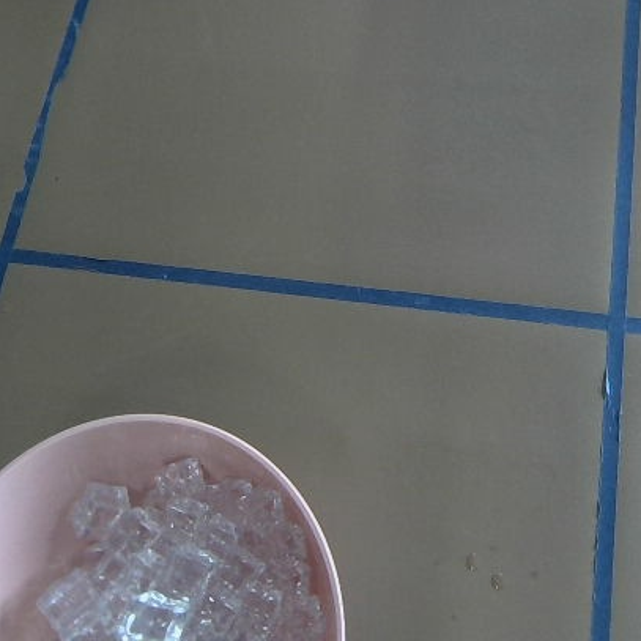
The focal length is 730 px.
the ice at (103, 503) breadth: 2.2 cm.
